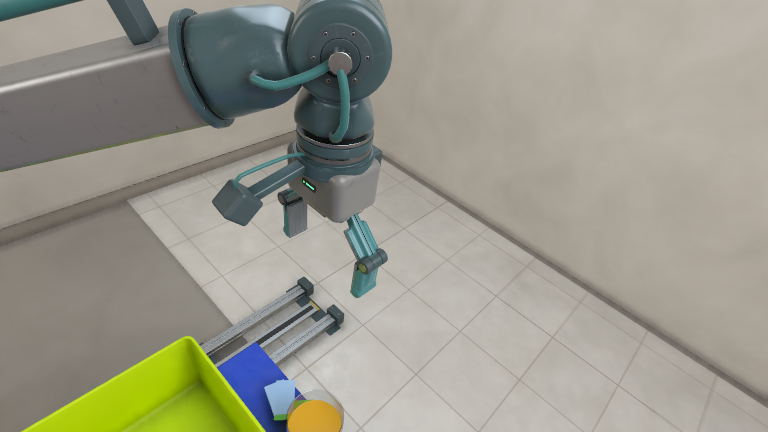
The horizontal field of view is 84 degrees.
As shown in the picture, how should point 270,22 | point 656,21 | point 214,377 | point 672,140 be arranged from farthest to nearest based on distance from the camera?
point 672,140, point 656,21, point 214,377, point 270,22

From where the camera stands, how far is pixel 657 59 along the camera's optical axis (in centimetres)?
159.2

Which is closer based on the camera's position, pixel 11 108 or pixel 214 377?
pixel 11 108

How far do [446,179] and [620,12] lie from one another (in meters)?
1.21

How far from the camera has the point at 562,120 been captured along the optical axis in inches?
76.01

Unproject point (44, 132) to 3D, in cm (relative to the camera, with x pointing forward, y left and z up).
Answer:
(30.2, 24.1, 5.9)

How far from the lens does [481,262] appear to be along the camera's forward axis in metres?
2.19

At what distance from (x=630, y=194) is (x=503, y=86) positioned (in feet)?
2.49

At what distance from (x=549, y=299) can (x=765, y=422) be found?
0.92 meters

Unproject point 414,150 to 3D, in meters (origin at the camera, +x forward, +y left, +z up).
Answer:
(2.646, -0.190, 0.408)

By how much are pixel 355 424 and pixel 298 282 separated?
0.64 meters

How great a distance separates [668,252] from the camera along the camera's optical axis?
72.48 inches

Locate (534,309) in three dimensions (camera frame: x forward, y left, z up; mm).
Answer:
(2001, -708, -440)

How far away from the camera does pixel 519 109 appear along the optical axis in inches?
80.86

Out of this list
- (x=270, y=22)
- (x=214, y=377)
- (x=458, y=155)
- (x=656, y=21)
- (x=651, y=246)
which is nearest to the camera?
(x=270, y=22)

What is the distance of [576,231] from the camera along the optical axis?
2103 mm

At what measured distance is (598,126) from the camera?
1.83m

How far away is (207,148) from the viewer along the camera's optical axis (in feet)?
7.81

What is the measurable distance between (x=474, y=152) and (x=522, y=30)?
0.66m

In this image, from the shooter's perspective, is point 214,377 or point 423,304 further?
point 423,304

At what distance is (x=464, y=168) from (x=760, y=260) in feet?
4.40

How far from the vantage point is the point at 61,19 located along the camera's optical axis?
63.34 inches

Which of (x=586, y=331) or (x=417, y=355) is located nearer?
(x=417, y=355)
